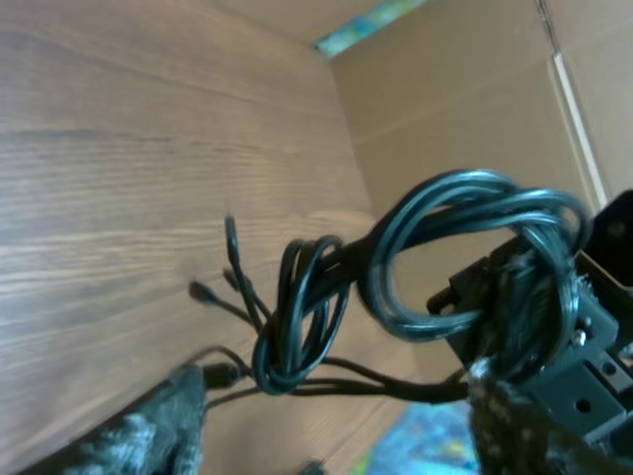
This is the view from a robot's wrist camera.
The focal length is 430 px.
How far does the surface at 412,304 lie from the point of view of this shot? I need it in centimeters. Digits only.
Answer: 94
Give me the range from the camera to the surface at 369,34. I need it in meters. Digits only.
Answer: 0.94
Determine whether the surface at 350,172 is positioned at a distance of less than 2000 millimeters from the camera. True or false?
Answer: true
